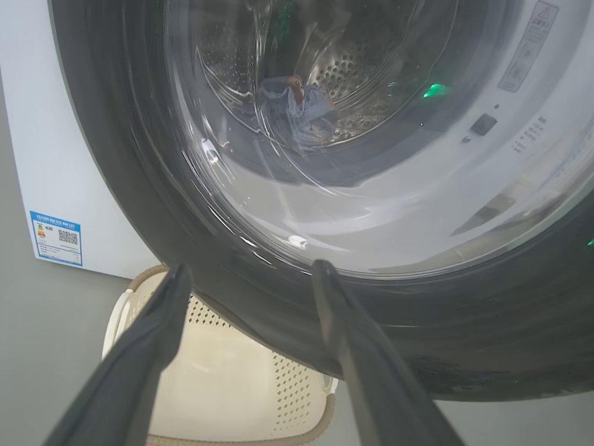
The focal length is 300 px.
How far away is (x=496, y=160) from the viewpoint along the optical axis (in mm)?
375

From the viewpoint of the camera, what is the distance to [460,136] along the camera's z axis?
0.368 meters

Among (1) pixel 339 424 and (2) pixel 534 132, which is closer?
(2) pixel 534 132

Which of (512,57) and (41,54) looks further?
(512,57)

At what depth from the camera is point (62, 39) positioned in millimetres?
208

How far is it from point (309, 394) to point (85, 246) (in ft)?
1.266

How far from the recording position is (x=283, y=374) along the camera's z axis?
504 mm

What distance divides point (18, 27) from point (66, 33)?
0.057m

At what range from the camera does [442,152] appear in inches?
15.00

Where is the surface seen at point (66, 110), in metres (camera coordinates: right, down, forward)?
(-0.223, -0.109, 0.263)

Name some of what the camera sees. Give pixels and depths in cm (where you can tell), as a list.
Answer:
- door (482, 322)
- cream basket (230, 396): 46.7 cm

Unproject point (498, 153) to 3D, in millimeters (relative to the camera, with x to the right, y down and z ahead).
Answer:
(234, -81, 375)

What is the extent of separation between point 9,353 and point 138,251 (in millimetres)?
206

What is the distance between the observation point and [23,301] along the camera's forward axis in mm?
389

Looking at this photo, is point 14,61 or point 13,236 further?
point 13,236

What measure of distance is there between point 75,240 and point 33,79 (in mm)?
231

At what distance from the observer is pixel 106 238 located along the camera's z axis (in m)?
0.397

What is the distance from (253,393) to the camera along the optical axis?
0.491 metres
